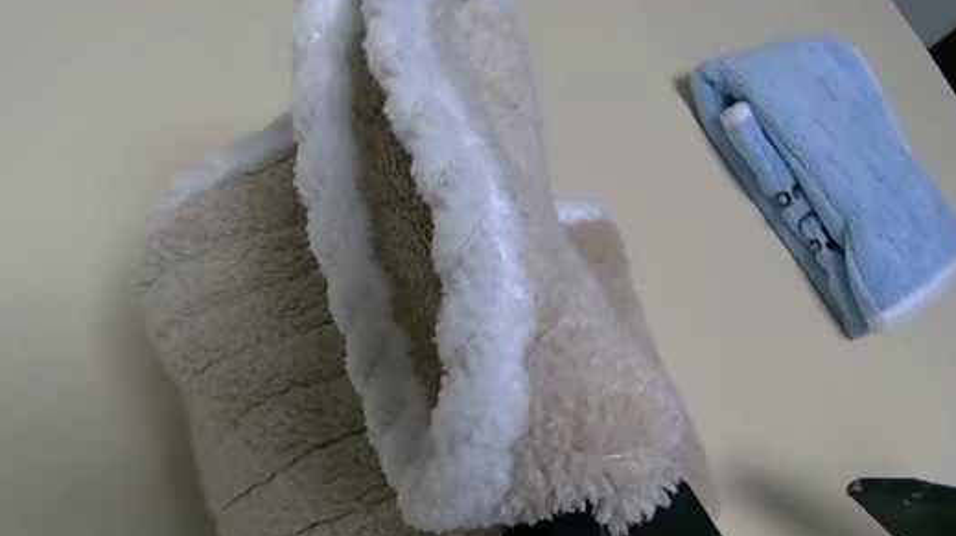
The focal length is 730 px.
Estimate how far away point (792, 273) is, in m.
0.369
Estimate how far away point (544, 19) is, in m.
0.348
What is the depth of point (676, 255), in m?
0.330
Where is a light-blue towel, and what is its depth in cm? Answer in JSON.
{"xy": [796, 116], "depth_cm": 35.6}
